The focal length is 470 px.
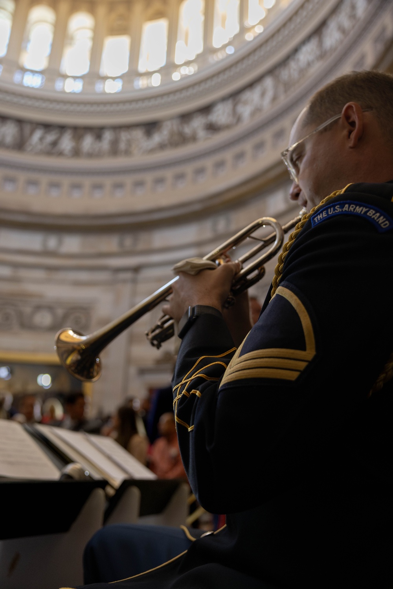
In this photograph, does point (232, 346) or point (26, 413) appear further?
point (26, 413)

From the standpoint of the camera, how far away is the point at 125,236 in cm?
1293

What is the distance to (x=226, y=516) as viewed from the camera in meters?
1.13

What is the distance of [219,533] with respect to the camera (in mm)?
1190

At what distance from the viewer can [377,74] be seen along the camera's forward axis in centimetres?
138

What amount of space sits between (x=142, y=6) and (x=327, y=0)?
832 cm

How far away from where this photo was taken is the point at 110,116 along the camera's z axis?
14375 mm

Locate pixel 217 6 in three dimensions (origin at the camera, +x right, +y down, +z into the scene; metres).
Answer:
(0.65, -9.11, 14.77)

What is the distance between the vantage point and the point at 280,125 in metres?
10.9

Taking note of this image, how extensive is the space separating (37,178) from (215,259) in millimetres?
12941

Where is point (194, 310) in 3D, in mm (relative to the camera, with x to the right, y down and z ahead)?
(-6, 41, 1208)

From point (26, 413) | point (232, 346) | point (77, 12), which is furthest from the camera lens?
point (77, 12)

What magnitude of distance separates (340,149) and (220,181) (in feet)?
35.8

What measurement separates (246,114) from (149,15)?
23.0ft

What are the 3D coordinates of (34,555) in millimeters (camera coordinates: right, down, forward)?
(-598, 964, 1727)

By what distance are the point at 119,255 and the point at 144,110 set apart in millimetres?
4697

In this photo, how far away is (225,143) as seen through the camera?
12156 millimetres

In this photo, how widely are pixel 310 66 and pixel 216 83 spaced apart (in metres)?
3.24

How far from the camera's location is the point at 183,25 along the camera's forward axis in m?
15.7

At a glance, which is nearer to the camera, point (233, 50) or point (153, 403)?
point (153, 403)

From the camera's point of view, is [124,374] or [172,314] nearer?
[172,314]

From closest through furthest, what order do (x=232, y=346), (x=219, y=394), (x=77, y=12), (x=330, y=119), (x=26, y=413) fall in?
(x=219, y=394)
(x=232, y=346)
(x=330, y=119)
(x=26, y=413)
(x=77, y=12)

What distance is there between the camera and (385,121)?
1300 mm
